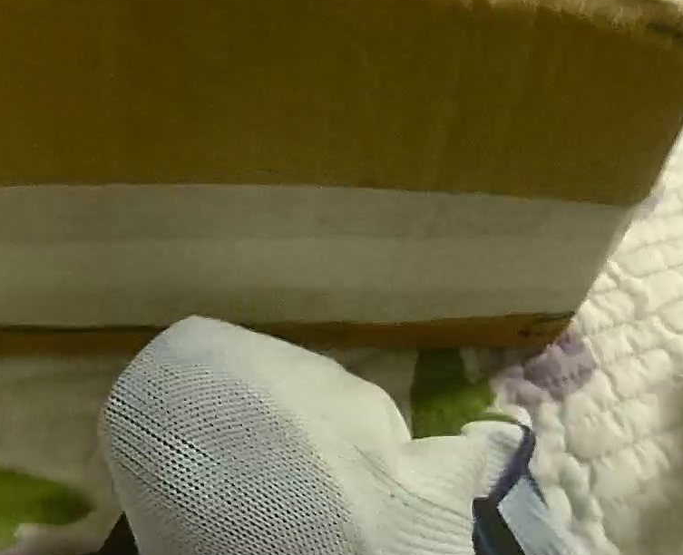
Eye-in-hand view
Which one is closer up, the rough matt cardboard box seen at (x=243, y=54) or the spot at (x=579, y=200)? rough matt cardboard box seen at (x=243, y=54)
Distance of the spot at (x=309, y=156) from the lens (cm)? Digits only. 10.5
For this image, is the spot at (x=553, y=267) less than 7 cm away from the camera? no
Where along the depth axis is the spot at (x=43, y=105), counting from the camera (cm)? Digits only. 8.9
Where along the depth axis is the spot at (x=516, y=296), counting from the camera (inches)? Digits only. 5.7
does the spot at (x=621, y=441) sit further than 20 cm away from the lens no
